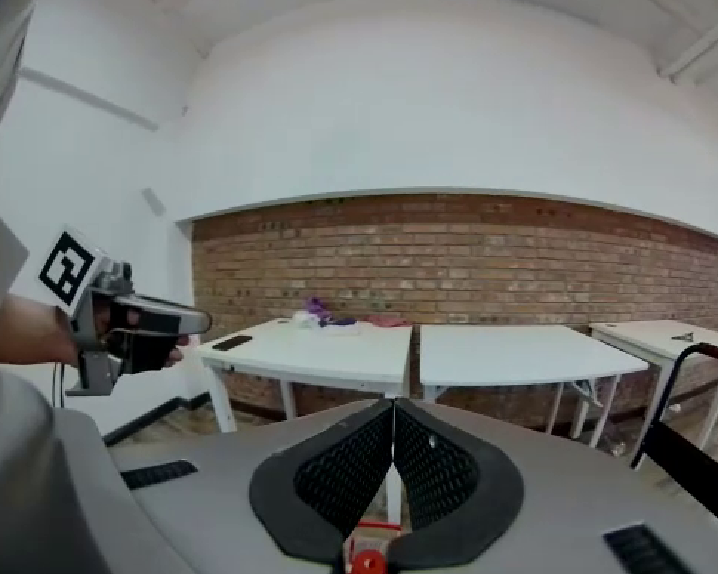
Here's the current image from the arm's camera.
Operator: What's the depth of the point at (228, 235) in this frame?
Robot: 56.8 in
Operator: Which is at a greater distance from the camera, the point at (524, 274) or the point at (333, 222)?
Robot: the point at (333, 222)
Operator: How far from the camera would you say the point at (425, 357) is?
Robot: 27.9 in
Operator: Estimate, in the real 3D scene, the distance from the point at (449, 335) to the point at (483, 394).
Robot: 19.4 in
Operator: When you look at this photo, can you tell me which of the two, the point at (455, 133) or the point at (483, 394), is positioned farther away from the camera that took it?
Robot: the point at (483, 394)
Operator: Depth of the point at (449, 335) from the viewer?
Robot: 36.9 in
